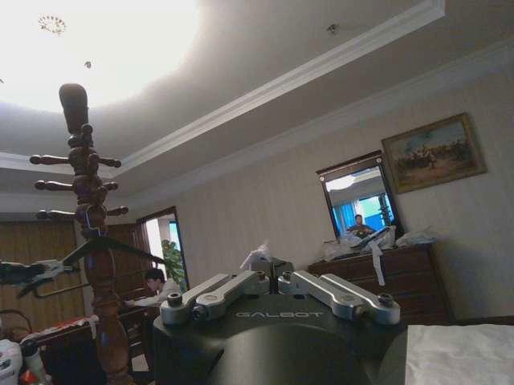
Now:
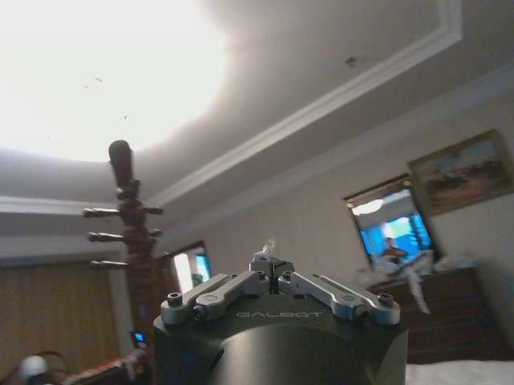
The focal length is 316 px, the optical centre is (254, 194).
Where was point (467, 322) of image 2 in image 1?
[419, 293]
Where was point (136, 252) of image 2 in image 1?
[86, 202]
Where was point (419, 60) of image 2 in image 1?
[401, 34]
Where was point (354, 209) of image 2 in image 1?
[327, 184]
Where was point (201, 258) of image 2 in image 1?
[174, 225]
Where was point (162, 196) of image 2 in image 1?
[133, 158]
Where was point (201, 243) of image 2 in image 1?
[173, 210]
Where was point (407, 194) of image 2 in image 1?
[378, 171]
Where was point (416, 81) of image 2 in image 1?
[396, 56]
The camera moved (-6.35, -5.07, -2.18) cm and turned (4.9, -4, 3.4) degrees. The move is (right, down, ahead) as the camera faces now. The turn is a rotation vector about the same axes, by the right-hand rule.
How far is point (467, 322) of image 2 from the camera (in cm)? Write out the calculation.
In image 1: (419, 293)
Lens distortion: small
Without the rotation = (419, 293) rotated by (-4.9, 4, -3.4) degrees = (461, 317)
Parallax in x = 461 − 467 = -6 px, too small to triangulate
Depth by eye ≈ 255.3 cm
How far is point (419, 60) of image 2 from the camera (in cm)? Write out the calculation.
In image 1: (401, 34)
Lens distortion: small
Without the rotation = (401, 34) rotated by (-4.9, 4, -3.4) degrees = (413, 53)
Parallax in y = 53 − 60 = -7 px, too small to triangulate
Depth by eye ≈ 245.7 cm
